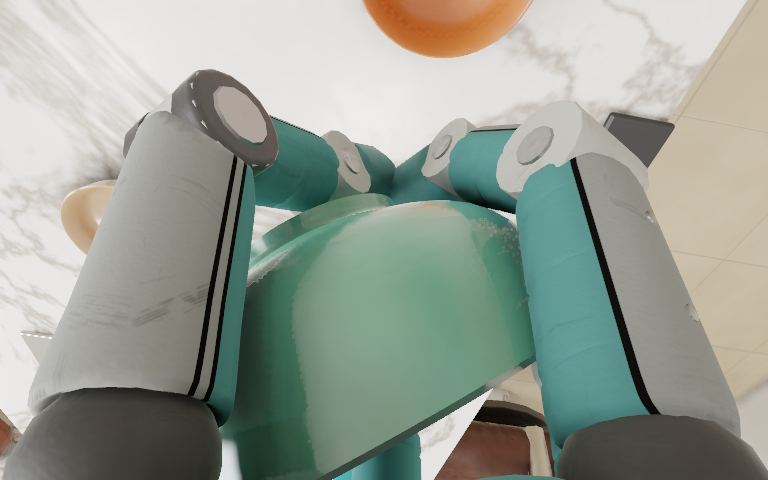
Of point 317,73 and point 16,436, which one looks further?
point 16,436

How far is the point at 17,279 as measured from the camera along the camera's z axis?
587 mm

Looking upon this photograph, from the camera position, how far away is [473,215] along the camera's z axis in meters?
0.075

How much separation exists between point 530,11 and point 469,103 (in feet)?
0.272

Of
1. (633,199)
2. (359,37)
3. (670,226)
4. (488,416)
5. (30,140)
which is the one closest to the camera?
(633,199)

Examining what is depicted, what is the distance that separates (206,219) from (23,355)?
0.873 metres

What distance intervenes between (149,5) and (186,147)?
1.218 ft

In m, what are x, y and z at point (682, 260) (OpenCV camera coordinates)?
(1.023, 0.070, 1.552)

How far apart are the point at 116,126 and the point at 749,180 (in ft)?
5.251

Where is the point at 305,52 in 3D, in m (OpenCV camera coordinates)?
(-0.064, -0.154, 0.371)

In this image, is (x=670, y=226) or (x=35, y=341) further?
(x=670, y=226)

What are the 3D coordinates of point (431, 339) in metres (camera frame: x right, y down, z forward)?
(0.006, 0.012, 0.056)

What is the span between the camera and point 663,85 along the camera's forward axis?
0.373 m

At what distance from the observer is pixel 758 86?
114.1 cm

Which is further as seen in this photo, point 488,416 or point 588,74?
point 488,416

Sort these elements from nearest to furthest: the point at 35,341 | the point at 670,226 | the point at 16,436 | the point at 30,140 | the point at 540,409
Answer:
the point at 30,140
the point at 35,341
the point at 670,226
the point at 16,436
the point at 540,409

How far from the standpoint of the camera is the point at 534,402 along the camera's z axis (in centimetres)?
224.1

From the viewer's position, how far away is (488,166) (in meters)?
0.085

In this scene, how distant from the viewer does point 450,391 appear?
53mm

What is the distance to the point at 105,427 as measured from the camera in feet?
0.131

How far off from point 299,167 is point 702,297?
1995mm

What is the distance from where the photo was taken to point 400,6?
0.326 meters

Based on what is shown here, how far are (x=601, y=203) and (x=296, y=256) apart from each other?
4.3cm
